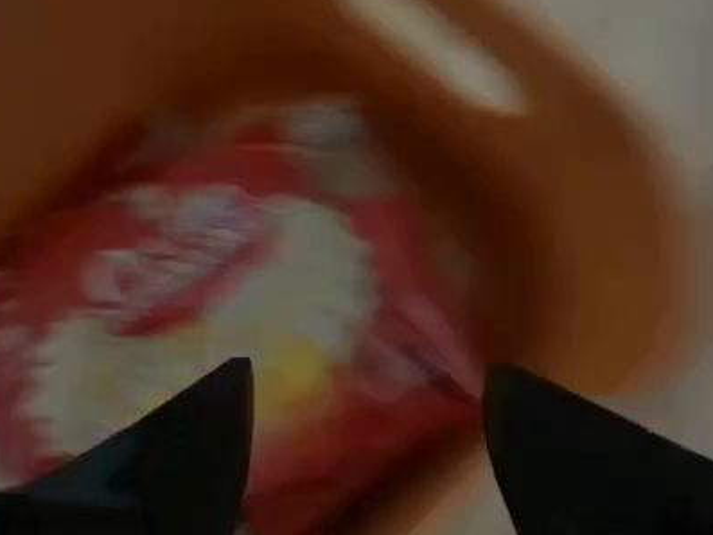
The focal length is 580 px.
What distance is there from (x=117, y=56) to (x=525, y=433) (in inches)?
6.49

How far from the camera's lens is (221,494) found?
0.08 meters

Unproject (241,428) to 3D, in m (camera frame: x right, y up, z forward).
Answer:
(-0.018, -0.025, 0.090)

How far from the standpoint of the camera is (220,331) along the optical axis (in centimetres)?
19.9

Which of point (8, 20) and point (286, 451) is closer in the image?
point (8, 20)

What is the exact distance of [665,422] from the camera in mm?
215

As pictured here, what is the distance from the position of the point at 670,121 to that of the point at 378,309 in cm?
13.3

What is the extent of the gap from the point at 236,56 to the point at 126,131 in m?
0.05

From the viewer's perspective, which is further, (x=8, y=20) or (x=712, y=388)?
(x=712, y=388)

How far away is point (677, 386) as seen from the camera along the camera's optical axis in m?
0.22

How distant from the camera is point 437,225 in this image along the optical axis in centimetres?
21.2

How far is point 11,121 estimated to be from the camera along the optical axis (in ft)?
0.56

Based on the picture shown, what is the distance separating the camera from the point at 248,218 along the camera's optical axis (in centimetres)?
20.4

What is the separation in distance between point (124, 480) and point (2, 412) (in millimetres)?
173

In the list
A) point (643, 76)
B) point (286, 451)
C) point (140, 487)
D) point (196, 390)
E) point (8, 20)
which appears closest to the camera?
point (140, 487)

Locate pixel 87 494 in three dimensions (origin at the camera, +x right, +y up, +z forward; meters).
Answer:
(-0.027, -0.023, 0.056)

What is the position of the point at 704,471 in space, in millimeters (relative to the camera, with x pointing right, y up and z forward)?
(39, -23, 66)

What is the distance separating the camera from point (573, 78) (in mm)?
130

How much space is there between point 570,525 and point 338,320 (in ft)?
0.42

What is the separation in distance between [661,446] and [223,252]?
15.7 centimetres

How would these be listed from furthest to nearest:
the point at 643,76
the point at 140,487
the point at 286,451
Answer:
the point at 643,76, the point at 286,451, the point at 140,487

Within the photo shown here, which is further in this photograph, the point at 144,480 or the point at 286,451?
the point at 286,451

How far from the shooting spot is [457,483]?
0.16m
